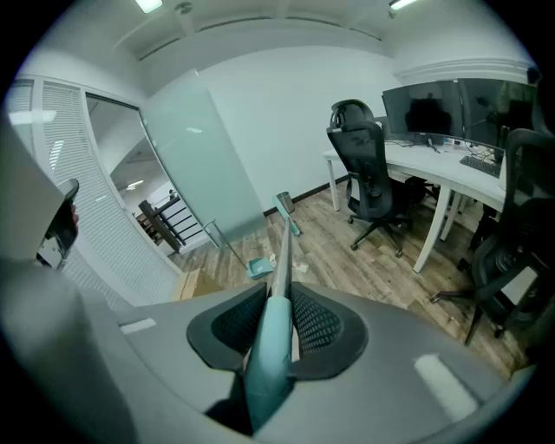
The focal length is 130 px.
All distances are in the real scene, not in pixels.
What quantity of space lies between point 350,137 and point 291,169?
141.3cm

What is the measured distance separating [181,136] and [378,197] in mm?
2110

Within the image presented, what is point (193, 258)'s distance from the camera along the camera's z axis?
6.317ft

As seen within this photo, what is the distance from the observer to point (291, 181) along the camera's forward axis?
82.19 inches

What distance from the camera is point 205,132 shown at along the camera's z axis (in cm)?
127.9

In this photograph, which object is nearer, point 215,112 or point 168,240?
point 215,112

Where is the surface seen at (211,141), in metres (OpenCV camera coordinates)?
(-0.833, -0.944, 1.343)

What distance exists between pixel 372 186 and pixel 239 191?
4.847 feet

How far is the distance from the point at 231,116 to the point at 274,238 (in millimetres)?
1761

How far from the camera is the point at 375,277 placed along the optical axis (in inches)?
31.75

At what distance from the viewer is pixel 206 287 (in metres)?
0.87

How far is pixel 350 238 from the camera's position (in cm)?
119.7

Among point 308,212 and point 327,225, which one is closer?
point 327,225

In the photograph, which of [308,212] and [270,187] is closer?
[308,212]

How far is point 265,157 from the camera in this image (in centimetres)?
182.3

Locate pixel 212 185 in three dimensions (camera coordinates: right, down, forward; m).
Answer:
(-0.869, -0.445, 1.560)

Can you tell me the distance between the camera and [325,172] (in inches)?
84.85

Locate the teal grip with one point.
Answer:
[267,359]
